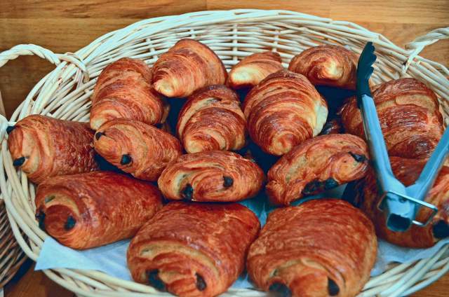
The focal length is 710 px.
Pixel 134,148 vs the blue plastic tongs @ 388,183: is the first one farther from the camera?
Yes.

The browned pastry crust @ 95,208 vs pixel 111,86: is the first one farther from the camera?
No.

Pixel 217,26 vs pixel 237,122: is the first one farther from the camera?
Yes.

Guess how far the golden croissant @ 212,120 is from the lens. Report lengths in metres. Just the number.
0.792

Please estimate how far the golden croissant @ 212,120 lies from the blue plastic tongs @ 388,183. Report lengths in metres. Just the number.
0.222

